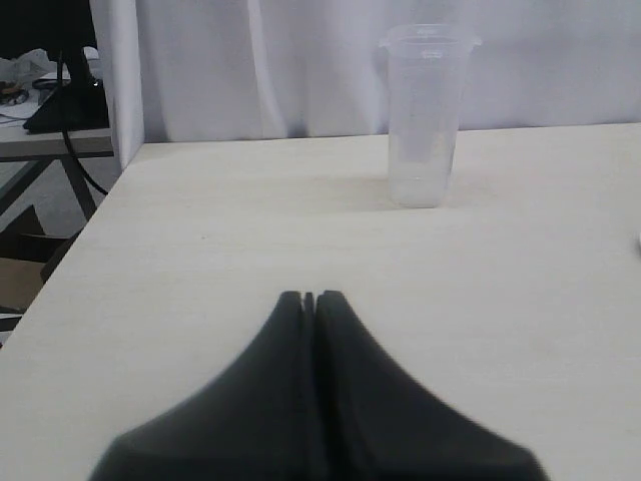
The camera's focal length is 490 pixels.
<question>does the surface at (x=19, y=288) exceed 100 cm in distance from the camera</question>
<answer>Yes.</answer>
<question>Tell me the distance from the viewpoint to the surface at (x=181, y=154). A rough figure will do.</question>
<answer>65 cm.</answer>
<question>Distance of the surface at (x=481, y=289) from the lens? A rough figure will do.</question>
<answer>41 cm.</answer>
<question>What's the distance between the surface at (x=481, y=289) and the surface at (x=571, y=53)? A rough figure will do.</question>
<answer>40 cm.</answer>
